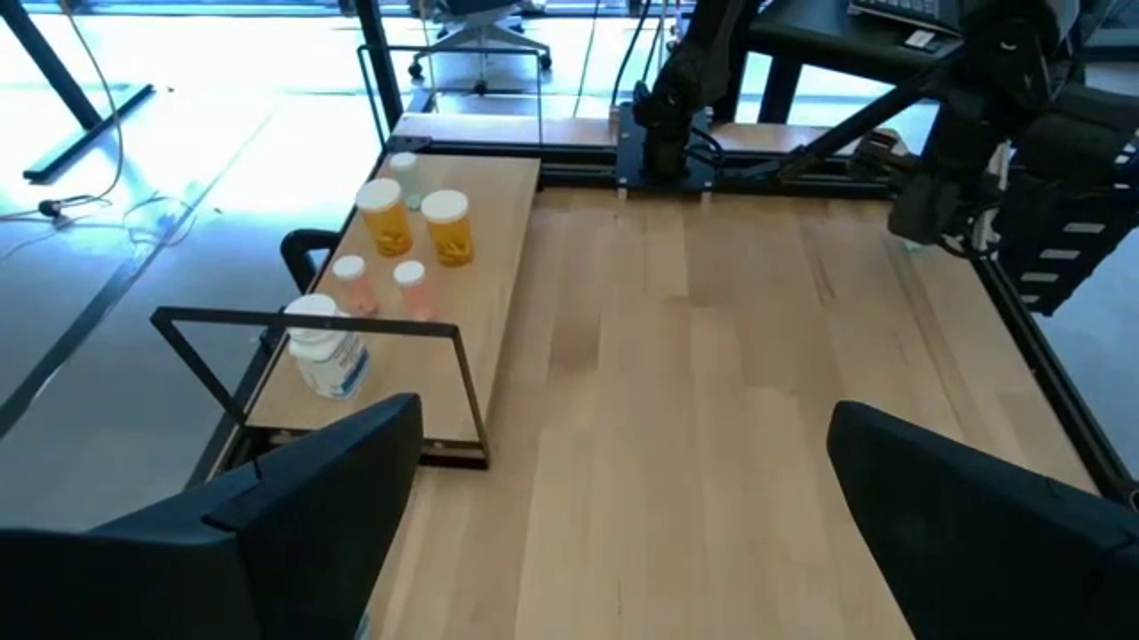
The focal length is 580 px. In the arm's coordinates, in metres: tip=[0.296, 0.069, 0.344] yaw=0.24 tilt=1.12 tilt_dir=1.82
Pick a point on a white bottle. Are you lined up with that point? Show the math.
White bottle: at (330, 352)
Going straight down, the gripper lands: below the image
Error right in the image: about -0.204 m
Error up in the image: about 0.232 m
Image right, in the arm's axes = (cos(yaw), sin(yaw)) = (cos(0.24), sin(0.24)) = (0.971, 0.238)
Image up, in the arm's axes = (-sin(yaw), cos(yaw)) = (-0.238, 0.971)
Move = error right * image right + error up * image up = -0.204 * (0.971, 0.238) + 0.232 * (-0.238, 0.971) = (-0.253, 0.177) m
Goal = tip + move = (0.296, 0.069) + (-0.253, 0.177) = (0.043, 0.246) m
Distance to move = sqrt((-0.253)^2 + 0.177^2) = 0.309 m
Lined up (within 0.02 m)? 0.309 >= 0.02, so no
